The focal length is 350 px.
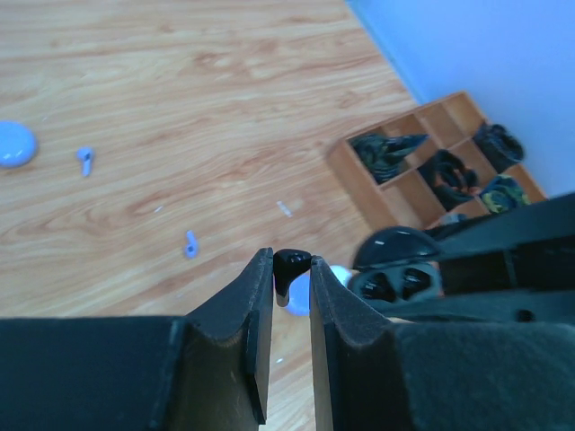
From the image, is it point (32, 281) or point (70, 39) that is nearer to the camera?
point (32, 281)

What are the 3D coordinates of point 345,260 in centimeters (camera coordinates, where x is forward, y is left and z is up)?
(47.1, -7.0, -5.6)

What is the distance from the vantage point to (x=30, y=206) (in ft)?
1.158

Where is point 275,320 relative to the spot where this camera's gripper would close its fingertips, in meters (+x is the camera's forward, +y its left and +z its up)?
(0.253, 0.020, -0.098)

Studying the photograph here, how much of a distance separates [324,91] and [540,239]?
0.475 m

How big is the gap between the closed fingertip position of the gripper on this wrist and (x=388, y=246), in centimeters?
5.1

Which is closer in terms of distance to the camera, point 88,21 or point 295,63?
point 88,21

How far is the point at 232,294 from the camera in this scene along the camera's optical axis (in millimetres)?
96

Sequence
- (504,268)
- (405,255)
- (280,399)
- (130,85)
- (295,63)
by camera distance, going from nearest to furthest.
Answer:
1. (405,255)
2. (504,268)
3. (280,399)
4. (130,85)
5. (295,63)

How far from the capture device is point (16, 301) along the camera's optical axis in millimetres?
318

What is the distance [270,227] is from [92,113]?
0.838 ft

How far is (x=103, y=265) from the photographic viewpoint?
35.7 centimetres

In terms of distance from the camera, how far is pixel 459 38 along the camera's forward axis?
2.159 ft

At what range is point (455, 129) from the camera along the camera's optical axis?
2.023 ft

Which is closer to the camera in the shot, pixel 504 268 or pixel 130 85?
pixel 504 268

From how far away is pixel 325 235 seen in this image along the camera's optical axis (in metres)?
0.474

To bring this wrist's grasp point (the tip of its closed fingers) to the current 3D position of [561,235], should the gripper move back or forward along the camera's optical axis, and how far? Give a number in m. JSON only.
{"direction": "forward", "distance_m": 0.027}

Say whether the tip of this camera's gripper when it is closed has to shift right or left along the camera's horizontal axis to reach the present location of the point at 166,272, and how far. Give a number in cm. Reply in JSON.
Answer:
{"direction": "left", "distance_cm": 13.6}

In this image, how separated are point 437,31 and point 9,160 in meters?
0.733

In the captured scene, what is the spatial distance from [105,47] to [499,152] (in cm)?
62.1

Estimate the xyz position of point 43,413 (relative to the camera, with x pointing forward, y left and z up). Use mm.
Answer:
(29, 21, -16)

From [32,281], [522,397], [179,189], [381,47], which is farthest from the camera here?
[381,47]

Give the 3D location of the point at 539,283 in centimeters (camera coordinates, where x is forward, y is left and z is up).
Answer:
(19.6, -13.9, -3.6)

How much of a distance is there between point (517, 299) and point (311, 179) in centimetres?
35.0

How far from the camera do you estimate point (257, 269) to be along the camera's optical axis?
0.120 metres

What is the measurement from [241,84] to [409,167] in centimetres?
28.1

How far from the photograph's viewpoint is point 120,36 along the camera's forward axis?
0.479 metres
